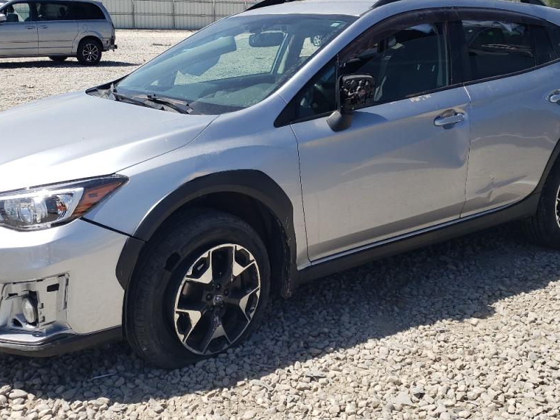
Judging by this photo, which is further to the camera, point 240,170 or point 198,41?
point 198,41

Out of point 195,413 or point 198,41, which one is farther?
point 198,41

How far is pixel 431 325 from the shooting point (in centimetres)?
411

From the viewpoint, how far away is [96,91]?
455cm

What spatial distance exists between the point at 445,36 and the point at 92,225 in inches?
101

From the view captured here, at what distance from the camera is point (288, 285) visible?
3767mm

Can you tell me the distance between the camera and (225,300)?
11.6 feet

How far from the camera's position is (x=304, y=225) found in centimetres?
370

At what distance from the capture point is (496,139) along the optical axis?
449cm

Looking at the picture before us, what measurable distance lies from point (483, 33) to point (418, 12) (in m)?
0.59

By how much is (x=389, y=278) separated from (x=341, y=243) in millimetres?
940

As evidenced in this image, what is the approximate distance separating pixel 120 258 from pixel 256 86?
132cm

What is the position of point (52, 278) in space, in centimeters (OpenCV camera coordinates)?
(-98, 29, 301)

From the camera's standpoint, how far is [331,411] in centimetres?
327

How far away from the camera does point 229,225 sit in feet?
11.2

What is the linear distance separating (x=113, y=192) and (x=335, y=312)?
171 cm

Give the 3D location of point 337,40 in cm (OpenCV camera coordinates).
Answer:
(32, -95, 388)

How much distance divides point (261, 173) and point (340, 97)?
2.10 feet

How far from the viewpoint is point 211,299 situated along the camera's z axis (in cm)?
349

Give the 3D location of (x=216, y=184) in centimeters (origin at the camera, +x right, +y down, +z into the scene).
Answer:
(-30, -12, 335)

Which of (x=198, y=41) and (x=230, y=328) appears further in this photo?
(x=198, y=41)
